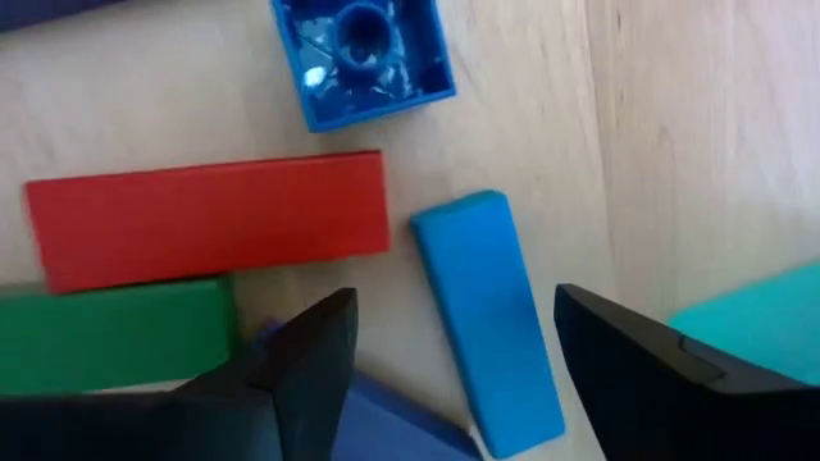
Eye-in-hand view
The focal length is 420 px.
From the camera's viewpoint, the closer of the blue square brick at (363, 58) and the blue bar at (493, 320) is the blue square brick.
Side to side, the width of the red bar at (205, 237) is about 2.4 cm.
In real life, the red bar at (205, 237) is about 7.5 cm long.
